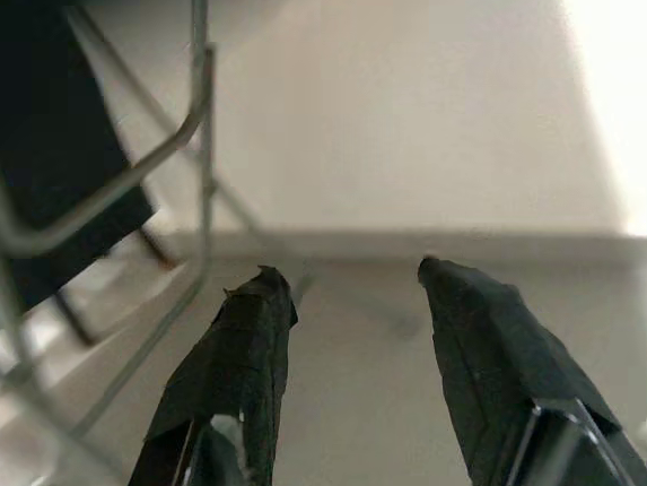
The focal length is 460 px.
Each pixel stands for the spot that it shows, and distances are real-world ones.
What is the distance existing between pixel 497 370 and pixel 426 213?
85.0cm

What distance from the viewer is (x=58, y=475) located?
2.537 ft

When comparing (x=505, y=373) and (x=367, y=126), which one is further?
(x=367, y=126)

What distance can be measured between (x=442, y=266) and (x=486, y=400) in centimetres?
3.5

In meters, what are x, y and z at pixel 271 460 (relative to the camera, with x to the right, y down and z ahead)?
(-0.009, 0.038, 0.079)

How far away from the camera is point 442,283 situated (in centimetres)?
9.2

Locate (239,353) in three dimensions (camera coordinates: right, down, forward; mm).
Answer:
(-13, 17, 70)

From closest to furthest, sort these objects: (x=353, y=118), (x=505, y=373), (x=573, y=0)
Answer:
1. (x=505, y=373)
2. (x=573, y=0)
3. (x=353, y=118)

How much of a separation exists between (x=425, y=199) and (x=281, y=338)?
819mm

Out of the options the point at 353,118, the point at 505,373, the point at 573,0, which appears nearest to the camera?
the point at 505,373

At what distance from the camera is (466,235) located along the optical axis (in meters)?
0.895

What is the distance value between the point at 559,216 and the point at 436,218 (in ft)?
0.713

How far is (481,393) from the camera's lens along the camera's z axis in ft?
0.228

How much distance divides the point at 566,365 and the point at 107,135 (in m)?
0.828

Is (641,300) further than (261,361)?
Yes

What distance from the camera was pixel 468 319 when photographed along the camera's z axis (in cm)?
7.8

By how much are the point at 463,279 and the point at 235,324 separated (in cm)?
4.2

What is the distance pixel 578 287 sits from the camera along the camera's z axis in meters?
0.797

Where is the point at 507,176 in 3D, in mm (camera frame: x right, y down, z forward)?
(323, -116, 802)

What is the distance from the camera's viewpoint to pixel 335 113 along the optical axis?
0.829m

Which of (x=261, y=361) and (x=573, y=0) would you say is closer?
(x=261, y=361)

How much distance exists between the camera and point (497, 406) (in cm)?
6.5

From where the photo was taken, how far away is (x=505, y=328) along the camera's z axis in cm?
7.0
